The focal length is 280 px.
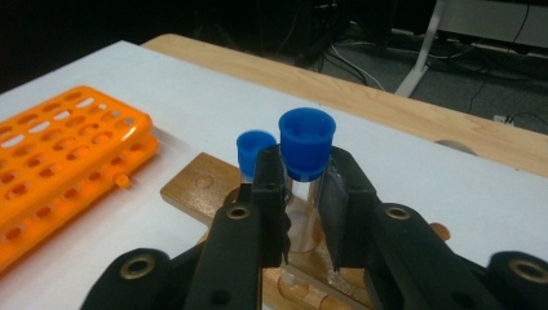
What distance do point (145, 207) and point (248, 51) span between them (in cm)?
141.3

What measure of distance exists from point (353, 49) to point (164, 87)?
1.663 metres

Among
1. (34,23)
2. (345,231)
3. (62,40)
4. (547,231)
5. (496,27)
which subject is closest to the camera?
(345,231)

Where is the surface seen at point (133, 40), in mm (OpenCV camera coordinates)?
(-646, -527, 1292)

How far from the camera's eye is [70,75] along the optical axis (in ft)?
1.402

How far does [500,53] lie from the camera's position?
5.437ft

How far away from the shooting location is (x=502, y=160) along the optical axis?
290 mm

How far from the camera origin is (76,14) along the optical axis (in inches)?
41.86

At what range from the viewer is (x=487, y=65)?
1.583 m

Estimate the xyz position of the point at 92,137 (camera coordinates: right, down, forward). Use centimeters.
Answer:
(-15.7, -1.5, 24.3)

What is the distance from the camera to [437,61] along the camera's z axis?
1.634 m

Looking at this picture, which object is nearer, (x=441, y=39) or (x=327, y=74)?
(x=327, y=74)

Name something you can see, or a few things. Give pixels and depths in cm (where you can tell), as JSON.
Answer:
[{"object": "blue cap", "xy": [306, 141]}, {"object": "wooden rack", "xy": [197, 185], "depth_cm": 15.1}]

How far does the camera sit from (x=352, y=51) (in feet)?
5.870

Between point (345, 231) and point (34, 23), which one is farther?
point (34, 23)

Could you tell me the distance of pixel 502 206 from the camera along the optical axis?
0.752 ft

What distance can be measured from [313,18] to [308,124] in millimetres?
1597

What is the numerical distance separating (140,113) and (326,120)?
0.240 meters
